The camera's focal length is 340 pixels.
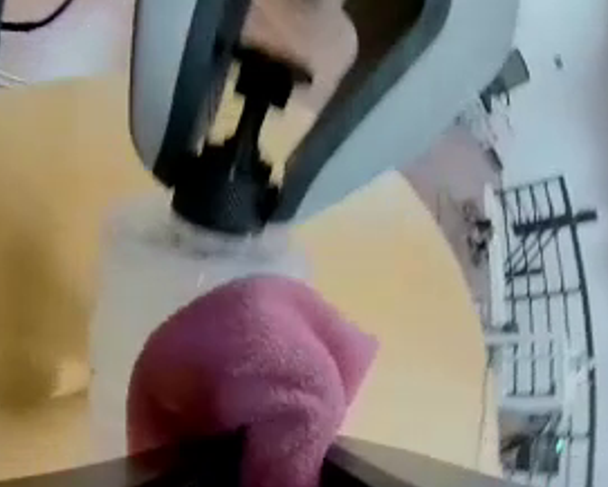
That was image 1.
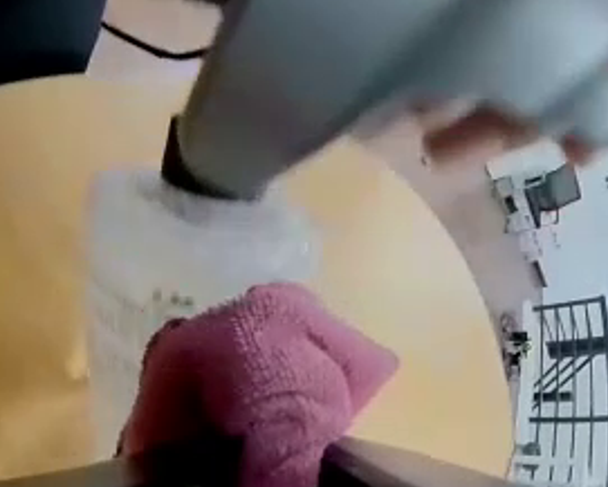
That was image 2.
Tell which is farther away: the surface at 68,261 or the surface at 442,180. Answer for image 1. surface at 442,180
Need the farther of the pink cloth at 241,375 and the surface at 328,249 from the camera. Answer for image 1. surface at 328,249
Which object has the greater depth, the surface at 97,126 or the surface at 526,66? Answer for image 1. surface at 526,66
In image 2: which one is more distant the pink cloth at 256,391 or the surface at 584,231 surface at 584,231
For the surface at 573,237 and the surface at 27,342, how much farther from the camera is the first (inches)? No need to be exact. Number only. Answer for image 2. 143
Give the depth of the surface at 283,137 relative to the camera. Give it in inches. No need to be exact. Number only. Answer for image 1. 12
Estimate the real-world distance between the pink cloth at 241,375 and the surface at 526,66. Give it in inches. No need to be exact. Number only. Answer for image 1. 182
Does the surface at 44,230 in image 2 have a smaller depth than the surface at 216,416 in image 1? no
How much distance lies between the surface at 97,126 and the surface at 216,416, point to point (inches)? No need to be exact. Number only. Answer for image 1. 7
